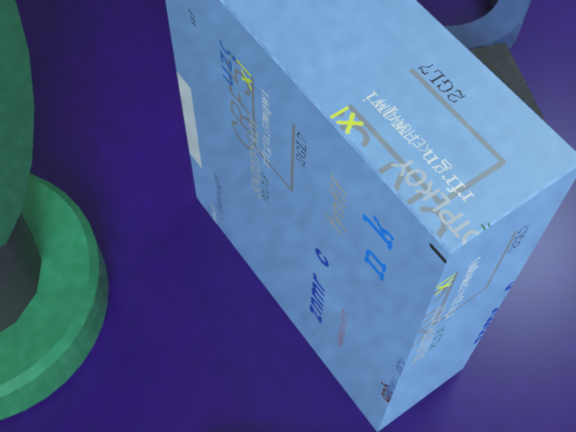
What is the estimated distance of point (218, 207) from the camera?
0.443 meters

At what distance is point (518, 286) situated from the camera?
450 mm

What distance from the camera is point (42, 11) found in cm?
54.3

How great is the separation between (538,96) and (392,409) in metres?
0.234

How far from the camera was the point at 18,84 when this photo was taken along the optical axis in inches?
12.63

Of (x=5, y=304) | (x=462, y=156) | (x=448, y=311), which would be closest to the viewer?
(x=462, y=156)

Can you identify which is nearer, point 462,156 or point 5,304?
point 462,156

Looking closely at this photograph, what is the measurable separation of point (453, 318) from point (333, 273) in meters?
0.053

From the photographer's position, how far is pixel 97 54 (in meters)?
0.526

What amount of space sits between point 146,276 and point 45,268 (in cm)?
5.8

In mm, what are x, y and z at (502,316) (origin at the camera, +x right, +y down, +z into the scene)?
(114, 53, 441)

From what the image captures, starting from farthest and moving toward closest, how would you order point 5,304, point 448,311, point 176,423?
1. point 176,423
2. point 5,304
3. point 448,311

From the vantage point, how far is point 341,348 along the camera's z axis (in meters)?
0.385

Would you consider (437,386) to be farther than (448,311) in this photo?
Yes

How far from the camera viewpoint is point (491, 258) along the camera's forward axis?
27.8cm

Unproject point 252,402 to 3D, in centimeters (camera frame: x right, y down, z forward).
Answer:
(-1.8, 9.4, 41.7)

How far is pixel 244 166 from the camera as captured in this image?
0.365m

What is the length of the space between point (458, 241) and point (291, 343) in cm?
20.5

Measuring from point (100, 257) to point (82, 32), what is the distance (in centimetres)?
17.8

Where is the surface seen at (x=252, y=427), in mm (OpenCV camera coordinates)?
(-18, 105, 410)

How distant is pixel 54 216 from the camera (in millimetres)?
428

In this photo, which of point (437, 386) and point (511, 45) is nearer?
point (437, 386)

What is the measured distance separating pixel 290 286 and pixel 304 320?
22mm
